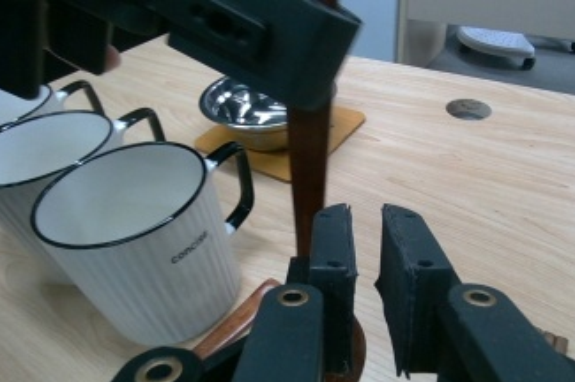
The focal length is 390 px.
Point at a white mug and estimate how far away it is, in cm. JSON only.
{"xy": [124, 218], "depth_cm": 24.6}
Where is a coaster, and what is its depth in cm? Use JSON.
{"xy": [268, 163], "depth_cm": 36.8}
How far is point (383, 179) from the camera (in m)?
0.35
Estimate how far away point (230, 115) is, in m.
0.38
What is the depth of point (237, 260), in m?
0.29
